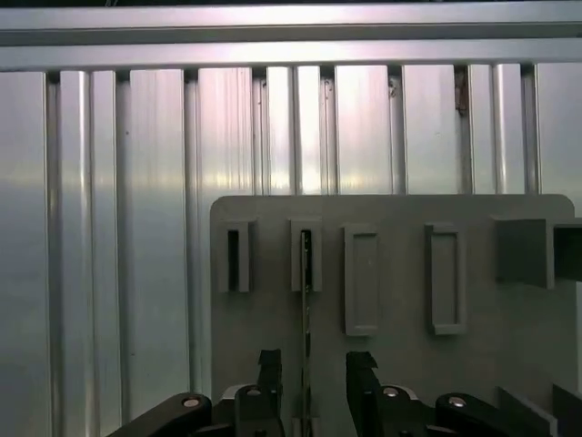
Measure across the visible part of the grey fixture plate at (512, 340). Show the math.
True size ≈ 20.5 cm
Edges: (212, 317), (575, 313)
Size in pixels = √((575 - 212)² + (317 - 313)²) = 363 px
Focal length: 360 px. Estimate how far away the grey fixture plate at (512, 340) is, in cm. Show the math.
Distance from the camera = focal length × true size / size in pixels = 360 × 20.5 / 363 = 20.3 cm
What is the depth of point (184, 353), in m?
0.206
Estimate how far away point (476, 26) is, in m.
0.211
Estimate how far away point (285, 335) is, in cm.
19.8
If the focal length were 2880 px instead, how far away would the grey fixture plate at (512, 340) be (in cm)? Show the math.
Distance from the camera = focal length × true size / size in pixels = 2880 × 20.5 / 363 = 162.6 cm
